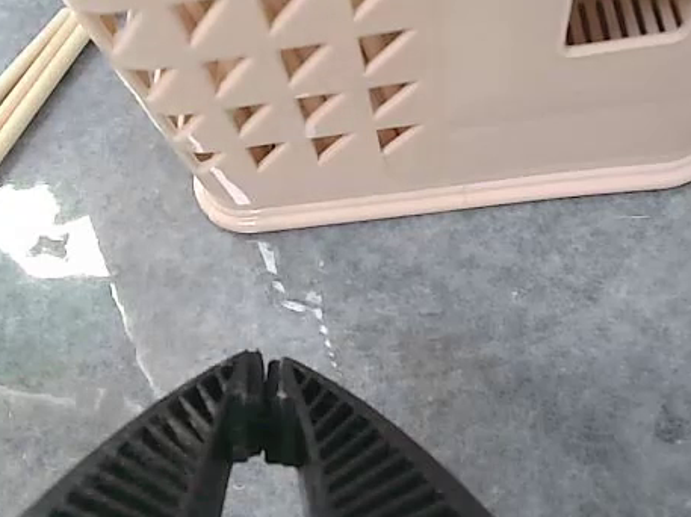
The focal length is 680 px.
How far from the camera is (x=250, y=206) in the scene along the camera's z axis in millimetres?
189

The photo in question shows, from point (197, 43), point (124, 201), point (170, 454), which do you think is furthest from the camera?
point (124, 201)

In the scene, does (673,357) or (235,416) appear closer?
(235,416)

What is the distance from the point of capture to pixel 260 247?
0.195 metres

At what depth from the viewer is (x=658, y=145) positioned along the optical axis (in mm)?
171

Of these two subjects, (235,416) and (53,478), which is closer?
(235,416)

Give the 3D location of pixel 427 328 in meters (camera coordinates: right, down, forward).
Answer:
(0.021, 0.018, 0.177)

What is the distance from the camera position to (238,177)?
0.568 feet

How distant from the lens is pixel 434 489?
9.2 centimetres

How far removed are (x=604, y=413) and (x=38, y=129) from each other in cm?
19.4

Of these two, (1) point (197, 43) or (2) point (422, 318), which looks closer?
(1) point (197, 43)

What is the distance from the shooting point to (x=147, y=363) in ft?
0.609

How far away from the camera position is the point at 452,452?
164mm

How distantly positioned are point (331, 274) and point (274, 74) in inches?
2.63

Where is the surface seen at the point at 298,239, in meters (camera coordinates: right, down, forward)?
(-0.013, -0.005, 0.194)

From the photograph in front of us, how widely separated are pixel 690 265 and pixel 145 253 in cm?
14.7

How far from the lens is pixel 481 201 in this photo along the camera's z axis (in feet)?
0.610

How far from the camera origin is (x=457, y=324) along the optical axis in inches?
6.96

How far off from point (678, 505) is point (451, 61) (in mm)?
107

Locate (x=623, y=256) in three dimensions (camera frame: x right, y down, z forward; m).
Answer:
(0.071, -0.001, 0.177)

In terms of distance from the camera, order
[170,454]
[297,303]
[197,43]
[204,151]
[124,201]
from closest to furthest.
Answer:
[170,454] → [197,43] → [204,151] → [297,303] → [124,201]

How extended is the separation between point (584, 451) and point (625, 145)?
0.074 meters

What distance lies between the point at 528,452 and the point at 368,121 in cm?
8.5
